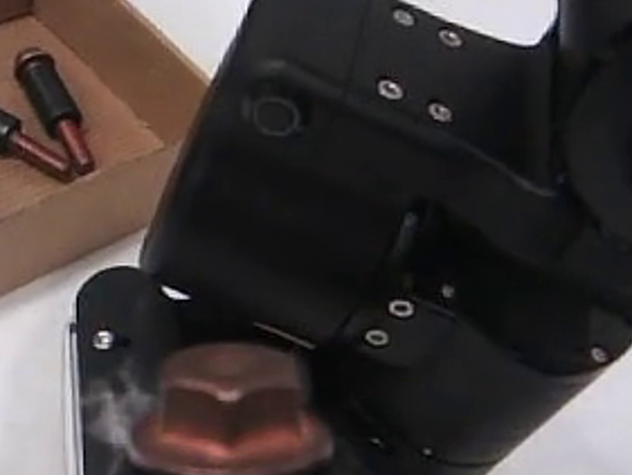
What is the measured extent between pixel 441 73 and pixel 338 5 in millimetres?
26

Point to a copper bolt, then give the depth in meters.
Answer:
[228, 417], 0.103 meters

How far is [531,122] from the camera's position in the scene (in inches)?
8.76

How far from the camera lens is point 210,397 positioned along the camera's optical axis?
0.339 ft

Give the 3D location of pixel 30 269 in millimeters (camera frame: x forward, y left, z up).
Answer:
(441, 115, -13)

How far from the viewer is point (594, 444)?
467mm

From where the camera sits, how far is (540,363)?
0.786ft

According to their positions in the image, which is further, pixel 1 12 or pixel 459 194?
pixel 1 12

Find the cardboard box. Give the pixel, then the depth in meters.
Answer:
(50,237), 0.438 meters

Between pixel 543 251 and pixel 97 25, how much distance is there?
1.184 ft

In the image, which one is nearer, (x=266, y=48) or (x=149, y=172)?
(x=266, y=48)

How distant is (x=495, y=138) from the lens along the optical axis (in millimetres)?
216

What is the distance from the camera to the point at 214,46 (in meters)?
0.59

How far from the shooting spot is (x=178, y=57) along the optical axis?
0.50m

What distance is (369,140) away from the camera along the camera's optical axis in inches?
8.39

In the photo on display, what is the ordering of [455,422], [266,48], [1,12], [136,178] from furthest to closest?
1. [1,12]
2. [136,178]
3. [455,422]
4. [266,48]

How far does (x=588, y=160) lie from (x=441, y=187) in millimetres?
27

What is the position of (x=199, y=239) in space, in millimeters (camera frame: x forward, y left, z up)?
(234, 25, 0)

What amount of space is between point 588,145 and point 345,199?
0.155 ft
